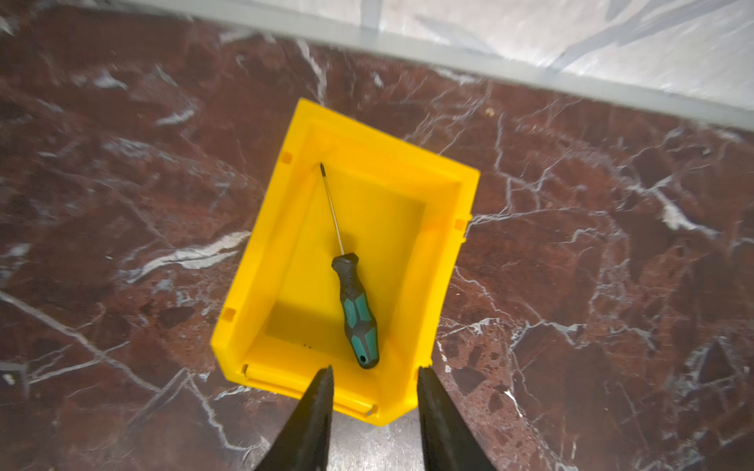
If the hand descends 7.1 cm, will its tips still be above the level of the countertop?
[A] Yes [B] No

[A] Yes

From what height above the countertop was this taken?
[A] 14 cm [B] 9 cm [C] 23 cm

[C] 23 cm

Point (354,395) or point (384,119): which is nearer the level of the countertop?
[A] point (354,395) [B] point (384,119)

[B] point (384,119)

